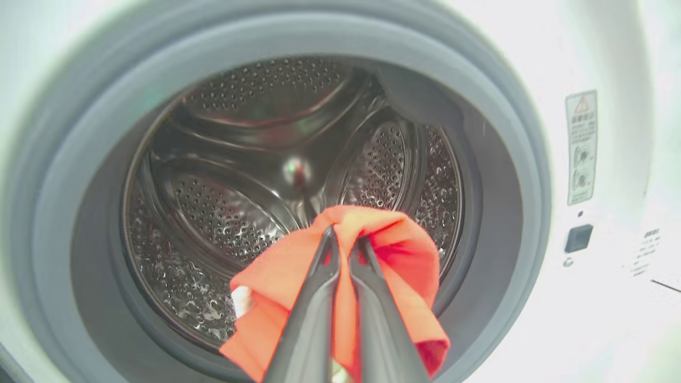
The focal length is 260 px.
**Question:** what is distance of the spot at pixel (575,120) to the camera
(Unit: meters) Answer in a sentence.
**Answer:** That's 0.164 m.

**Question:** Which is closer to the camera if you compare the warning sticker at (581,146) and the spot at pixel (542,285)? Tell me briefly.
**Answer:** The warning sticker at (581,146), by the look of it.

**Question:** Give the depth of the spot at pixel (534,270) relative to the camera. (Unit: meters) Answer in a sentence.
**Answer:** The camera is 0.202 m from the spot at pixel (534,270).

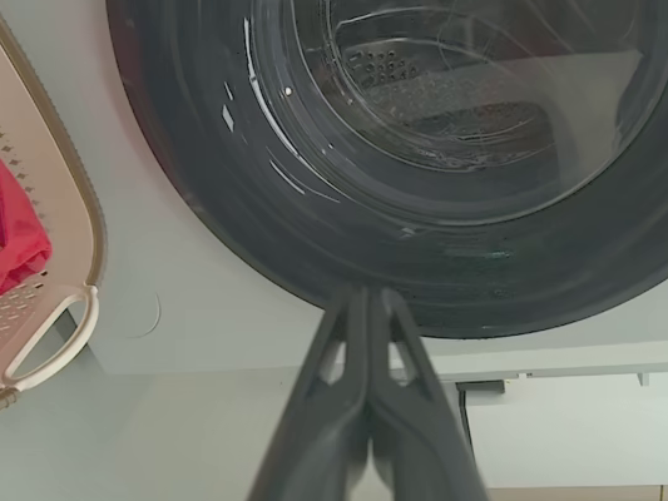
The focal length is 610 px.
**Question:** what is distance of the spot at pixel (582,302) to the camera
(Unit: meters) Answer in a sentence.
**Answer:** That's 0.461 m.

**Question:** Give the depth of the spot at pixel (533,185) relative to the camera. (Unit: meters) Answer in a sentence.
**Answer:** The camera is 0.477 m from the spot at pixel (533,185).

